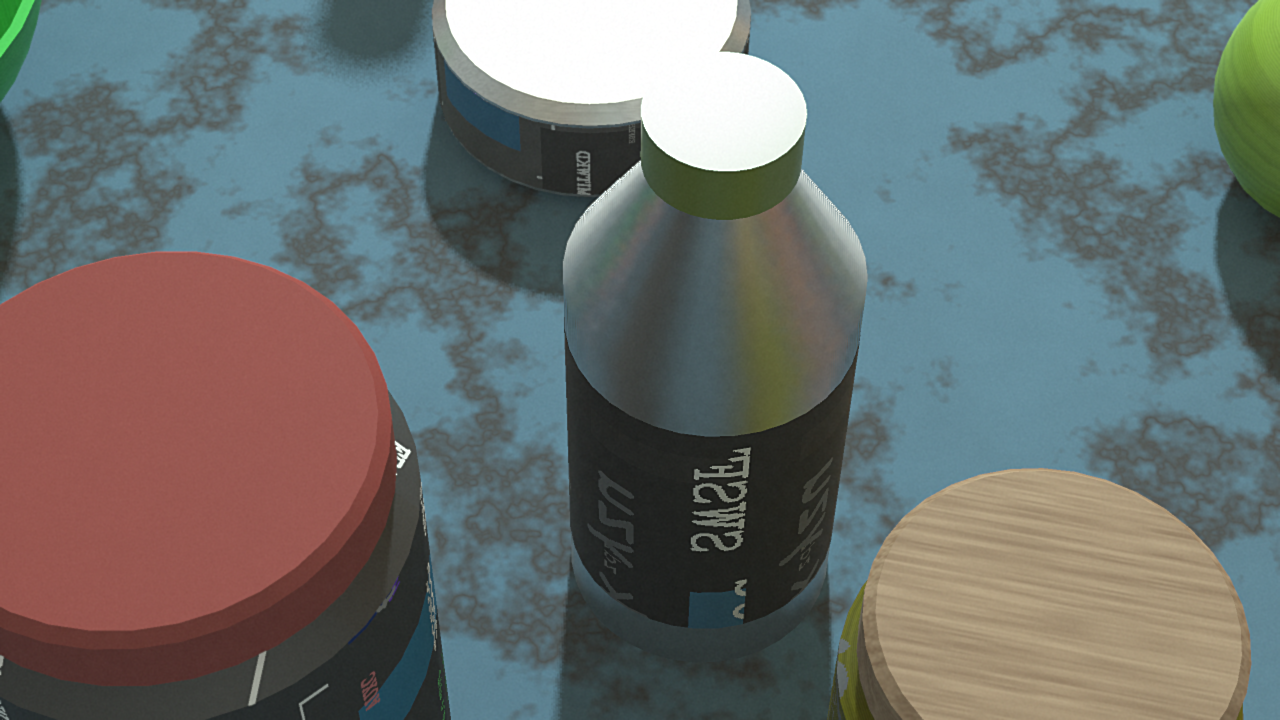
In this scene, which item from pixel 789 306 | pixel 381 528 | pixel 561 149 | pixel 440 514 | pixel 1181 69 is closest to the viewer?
pixel 381 528

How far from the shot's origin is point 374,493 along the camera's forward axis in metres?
0.334

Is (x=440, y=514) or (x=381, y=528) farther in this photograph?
(x=440, y=514)

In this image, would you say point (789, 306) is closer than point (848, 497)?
Yes

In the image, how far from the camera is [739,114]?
1.275 feet

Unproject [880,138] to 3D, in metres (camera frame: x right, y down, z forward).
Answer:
(0.066, -0.061, 0.588)

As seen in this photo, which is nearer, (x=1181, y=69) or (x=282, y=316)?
(x=282, y=316)

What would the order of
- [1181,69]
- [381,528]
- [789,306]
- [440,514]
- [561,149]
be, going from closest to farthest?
[381,528] < [789,306] < [440,514] < [561,149] < [1181,69]

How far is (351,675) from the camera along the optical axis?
13.62 inches

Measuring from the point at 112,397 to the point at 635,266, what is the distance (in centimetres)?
10.6

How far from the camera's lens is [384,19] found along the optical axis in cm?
61.5

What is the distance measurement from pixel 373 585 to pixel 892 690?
86mm

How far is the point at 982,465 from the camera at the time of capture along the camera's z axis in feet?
1.709

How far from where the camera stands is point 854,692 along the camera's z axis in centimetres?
36.9

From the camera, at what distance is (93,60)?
60.4 centimetres

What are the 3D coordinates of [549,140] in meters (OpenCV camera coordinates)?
(-0.023, -0.056, 0.553)

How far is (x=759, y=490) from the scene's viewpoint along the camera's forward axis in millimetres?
435

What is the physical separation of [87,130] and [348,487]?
0.943ft

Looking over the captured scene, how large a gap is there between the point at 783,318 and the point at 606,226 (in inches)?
1.52

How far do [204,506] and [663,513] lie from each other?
0.436 feet

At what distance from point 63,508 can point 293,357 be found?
0.044m

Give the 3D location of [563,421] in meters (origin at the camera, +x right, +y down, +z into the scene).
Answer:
(-0.019, 0.015, 0.528)

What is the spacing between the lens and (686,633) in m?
0.477
